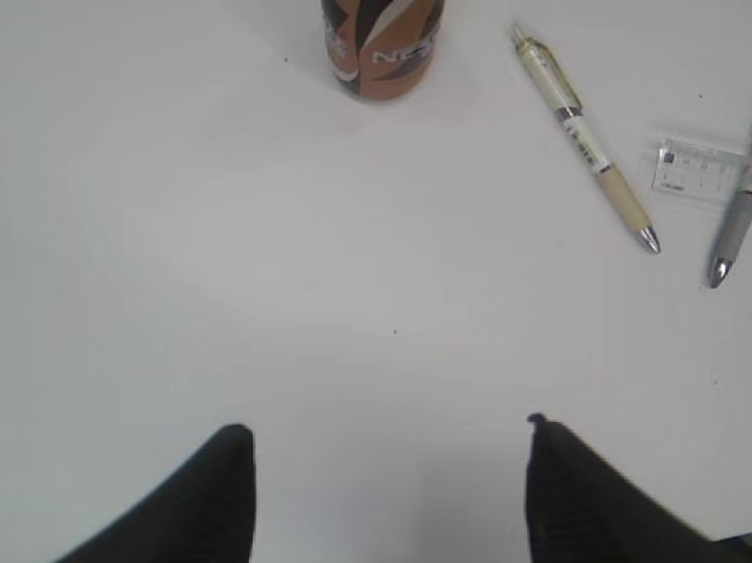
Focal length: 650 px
Considering the bottle at <381, 40> and the pen at <534, 53>, which is farther from the gripper's fingertip position? Return JSON.
Answer: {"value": "pen"}
In the picture, would the ruler at <691, 172> be moved right or left to get to the bottle at <381, 40>? Return JSON.
Answer: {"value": "left"}
If the robot picked up the pen at <534, 53> and carried it over to the ruler at <691, 172>, would it move up or down in the image? Return JSON.
Answer: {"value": "down"}
